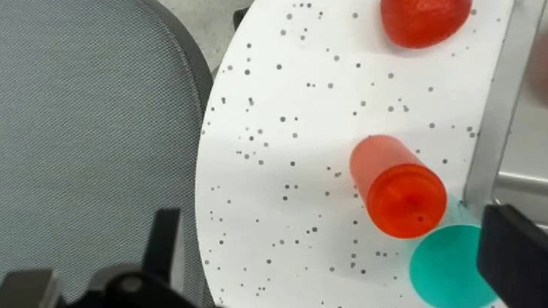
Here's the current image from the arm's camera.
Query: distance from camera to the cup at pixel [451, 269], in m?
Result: Close to 0.270 meters.
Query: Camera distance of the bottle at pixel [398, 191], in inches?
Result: Approximately 9.5 inches.
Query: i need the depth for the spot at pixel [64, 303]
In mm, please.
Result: I'd say 108 millimeters.
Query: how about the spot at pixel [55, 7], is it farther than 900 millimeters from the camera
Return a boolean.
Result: false
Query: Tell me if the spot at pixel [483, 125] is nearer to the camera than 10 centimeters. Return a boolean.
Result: false
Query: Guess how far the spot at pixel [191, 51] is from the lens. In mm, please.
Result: About 444 millimeters from the camera.
